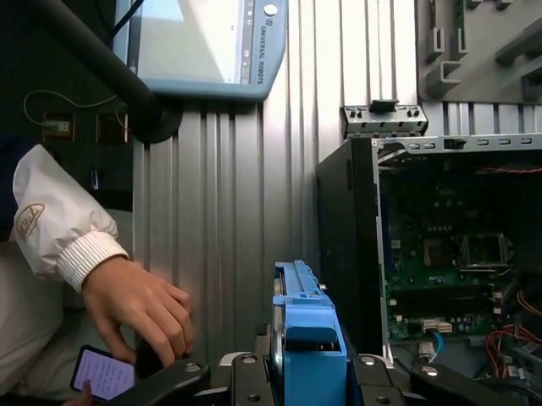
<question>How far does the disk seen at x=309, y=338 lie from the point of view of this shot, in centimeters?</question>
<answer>Close to 11.8 cm.</answer>
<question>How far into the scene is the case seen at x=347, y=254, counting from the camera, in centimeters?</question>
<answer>It's 33.7 cm away.</answer>
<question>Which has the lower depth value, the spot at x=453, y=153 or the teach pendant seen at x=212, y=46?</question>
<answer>The spot at x=453, y=153 is in front.</answer>
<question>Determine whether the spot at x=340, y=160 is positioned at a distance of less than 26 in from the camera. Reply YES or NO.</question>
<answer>YES</answer>
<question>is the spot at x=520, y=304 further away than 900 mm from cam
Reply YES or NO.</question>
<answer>NO</answer>
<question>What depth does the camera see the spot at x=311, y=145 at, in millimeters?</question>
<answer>About 482 mm.</answer>
